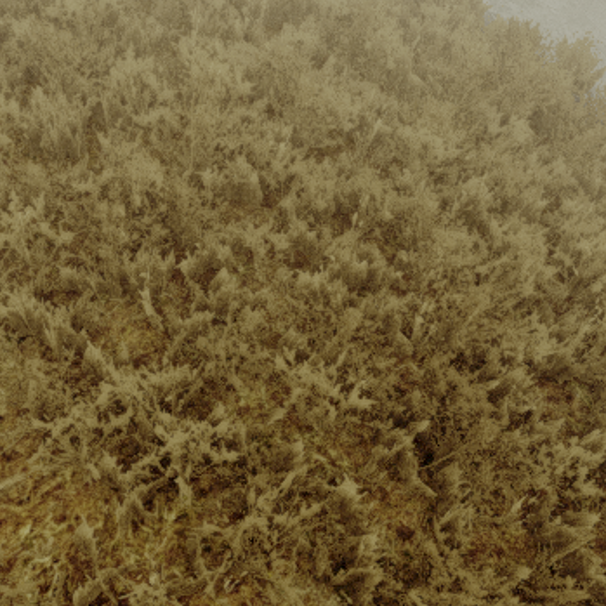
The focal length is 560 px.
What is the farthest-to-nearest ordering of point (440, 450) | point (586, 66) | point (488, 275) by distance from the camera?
1. point (586, 66)
2. point (488, 275)
3. point (440, 450)

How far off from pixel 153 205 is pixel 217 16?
7.75 ft

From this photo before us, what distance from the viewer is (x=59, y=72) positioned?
445 centimetres

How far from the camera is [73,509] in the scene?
9.98ft

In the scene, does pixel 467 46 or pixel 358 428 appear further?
pixel 467 46

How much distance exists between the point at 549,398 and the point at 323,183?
2.39m

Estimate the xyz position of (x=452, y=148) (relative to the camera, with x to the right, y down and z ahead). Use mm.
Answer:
(1408, -1447, 5042)

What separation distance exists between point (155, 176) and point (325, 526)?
2419mm

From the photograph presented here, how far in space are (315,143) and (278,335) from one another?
2127mm

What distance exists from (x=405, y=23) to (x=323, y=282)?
14.9 feet

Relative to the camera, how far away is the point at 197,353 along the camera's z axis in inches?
146

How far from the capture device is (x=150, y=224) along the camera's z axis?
399 cm

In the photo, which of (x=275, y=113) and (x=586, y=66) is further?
(x=586, y=66)

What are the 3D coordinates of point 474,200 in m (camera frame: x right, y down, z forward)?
(1.57, -0.93, 4.87)

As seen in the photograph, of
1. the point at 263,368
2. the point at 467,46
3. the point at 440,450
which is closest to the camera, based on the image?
the point at 440,450

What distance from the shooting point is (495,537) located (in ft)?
11.3

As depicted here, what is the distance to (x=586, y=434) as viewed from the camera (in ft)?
12.9

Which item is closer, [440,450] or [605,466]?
[440,450]

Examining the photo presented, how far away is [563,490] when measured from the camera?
3582 mm

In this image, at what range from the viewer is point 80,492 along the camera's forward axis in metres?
3.09

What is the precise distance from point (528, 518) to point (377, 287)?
1.87 meters

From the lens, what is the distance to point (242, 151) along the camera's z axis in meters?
4.60

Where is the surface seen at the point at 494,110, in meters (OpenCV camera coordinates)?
(2.03, -2.04, 5.66)
